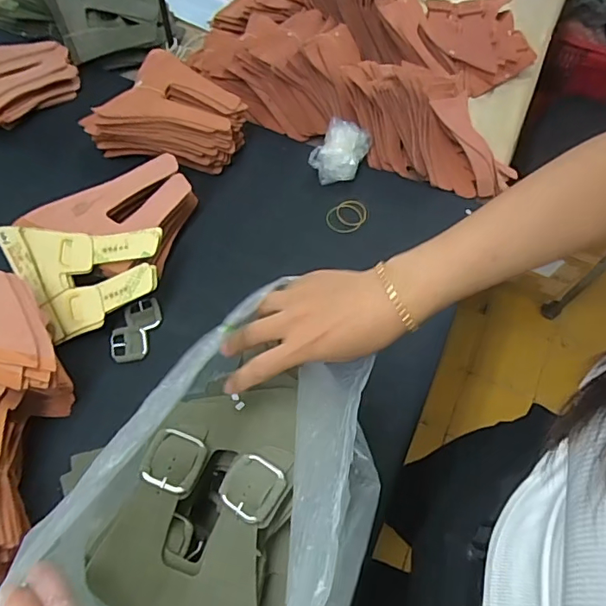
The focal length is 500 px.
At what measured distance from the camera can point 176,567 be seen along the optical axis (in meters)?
0.374

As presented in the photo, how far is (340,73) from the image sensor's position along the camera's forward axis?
739mm

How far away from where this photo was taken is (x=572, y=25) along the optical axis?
1254 millimetres

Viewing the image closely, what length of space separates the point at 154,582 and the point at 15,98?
28.44 inches

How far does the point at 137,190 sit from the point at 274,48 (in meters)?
0.308

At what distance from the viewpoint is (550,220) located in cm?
36.1

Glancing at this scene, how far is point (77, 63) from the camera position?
0.839 metres

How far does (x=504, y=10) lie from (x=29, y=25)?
35.00 inches

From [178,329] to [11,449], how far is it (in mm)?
229

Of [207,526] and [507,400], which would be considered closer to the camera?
[207,526]

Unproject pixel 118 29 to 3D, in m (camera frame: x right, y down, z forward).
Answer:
(-0.305, -0.453, 0.835)

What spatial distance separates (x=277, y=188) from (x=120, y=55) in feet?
1.190

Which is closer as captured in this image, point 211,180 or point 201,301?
point 201,301

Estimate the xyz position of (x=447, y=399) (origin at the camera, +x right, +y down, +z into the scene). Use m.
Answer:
(0.407, 0.271, 1.419)

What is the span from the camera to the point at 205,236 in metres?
0.740

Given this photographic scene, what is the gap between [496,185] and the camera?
30.77 inches

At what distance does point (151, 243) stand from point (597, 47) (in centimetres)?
127.9

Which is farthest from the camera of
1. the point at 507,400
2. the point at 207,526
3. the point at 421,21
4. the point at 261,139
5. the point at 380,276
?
the point at 507,400

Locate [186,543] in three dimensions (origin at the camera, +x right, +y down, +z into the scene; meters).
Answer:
(-0.090, 0.186, 0.389)

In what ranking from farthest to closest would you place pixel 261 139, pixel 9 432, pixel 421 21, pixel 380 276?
pixel 421 21 > pixel 261 139 > pixel 9 432 > pixel 380 276

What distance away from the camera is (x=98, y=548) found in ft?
1.161

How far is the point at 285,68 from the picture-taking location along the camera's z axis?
75.9 cm

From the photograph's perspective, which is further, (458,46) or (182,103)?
(458,46)
